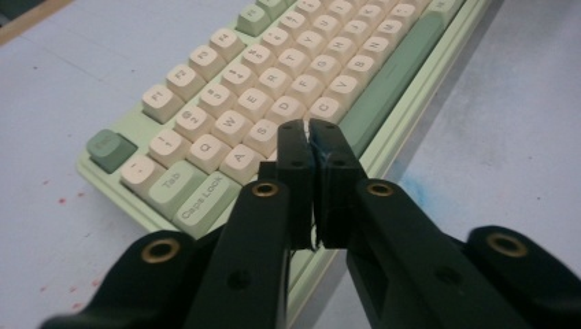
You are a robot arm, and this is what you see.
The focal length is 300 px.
distance from camera to point 532,221 (inches) ... 5.5
distance camera to point 63,165 (inches) ... 7.9
point 335,261 depth from viewpoint (inches) ... 5.6
camera proximity point 339,29 vs point 451,255 ... point 451,255
point 373,59 range from camera (inches) ... 6.8
